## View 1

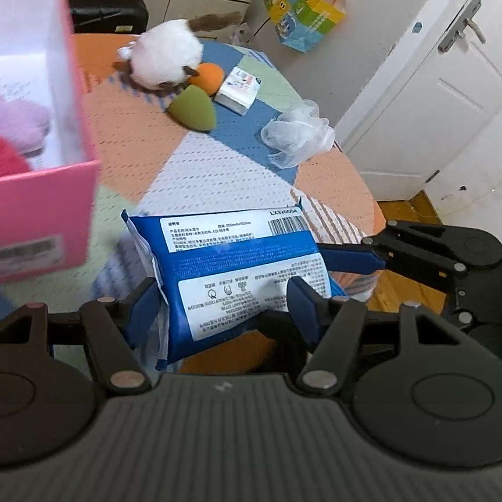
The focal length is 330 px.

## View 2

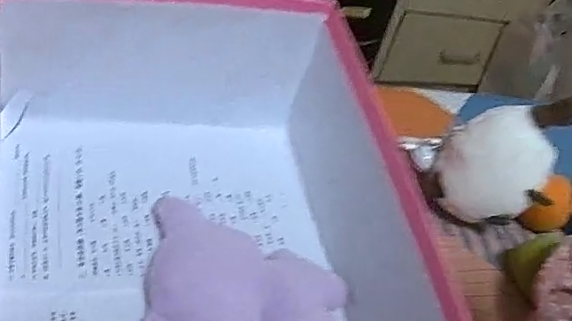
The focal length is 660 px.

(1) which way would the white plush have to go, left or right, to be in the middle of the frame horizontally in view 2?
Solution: Left
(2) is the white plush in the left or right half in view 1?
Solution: Left
